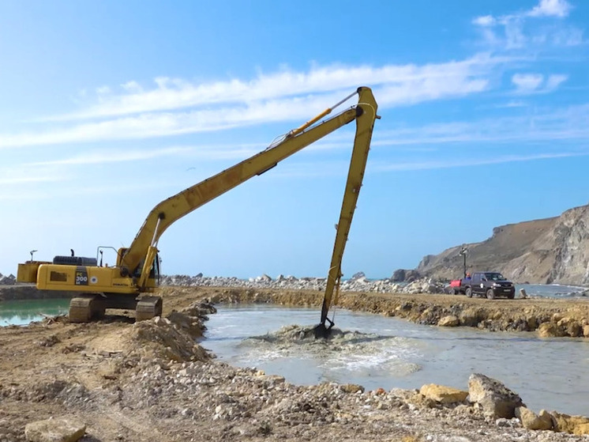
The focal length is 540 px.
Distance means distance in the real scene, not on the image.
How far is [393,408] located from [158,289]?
13221 millimetres

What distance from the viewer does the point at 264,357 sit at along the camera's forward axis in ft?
50.9

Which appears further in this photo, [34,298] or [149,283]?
[34,298]

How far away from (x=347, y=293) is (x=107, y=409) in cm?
2968

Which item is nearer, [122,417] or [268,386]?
[122,417]

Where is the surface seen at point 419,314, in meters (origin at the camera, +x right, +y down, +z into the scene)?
(6.01, 4.47, 26.06)

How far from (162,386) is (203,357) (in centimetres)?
584

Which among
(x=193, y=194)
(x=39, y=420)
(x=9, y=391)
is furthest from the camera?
(x=193, y=194)

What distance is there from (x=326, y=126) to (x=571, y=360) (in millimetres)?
10102

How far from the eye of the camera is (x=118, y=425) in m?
6.76

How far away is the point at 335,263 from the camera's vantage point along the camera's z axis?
18.5 m

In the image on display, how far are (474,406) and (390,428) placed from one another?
200cm

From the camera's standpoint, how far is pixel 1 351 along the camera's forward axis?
12.3 metres

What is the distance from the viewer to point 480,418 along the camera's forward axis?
296 inches

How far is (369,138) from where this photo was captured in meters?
18.1

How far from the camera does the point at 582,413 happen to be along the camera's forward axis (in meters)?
9.42

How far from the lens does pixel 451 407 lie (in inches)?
322

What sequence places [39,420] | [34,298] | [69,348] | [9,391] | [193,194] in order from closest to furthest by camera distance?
[39,420]
[9,391]
[69,348]
[193,194]
[34,298]

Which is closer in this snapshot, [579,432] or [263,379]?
[579,432]

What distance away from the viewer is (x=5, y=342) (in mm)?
13812

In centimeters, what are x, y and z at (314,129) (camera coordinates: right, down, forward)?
(67, -306, 1812)

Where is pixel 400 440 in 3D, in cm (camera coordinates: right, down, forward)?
(118, 244, 604)

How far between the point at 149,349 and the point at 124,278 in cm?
718
